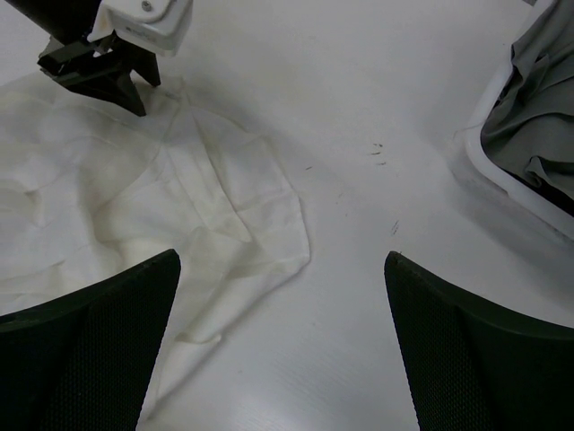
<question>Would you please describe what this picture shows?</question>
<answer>A wrist-camera view shows a pale cloth lying on a light surface, with a black and white gripper device at the upper left, a container of dark fabric at the upper right, and two dark gripper fingers at the bottom.</answer>
<question>What is the true 3D distance from point (413,353) to point (52,353) (m)? Round it.</question>
<answer>0.10 m</answer>
<question>Give me the range from the camera to the point seen at (180,197). [m] Round it.</question>
<answer>0.37 m</answer>
<question>Depth check: is point (138,39) in front of point (52,353) from the camera's point of view?</question>
<answer>no</answer>
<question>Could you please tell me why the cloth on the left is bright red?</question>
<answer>The cloth on the left is actually white or cream, not bright red.</answer>
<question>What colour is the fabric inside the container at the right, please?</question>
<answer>It is dark grey, perhaps with a slight greenish tint.</answer>
<question>Looking at this photo, is point (381,39) or point (138,321) farther from where the picture was taken?</question>
<answer>point (381,39)</answer>
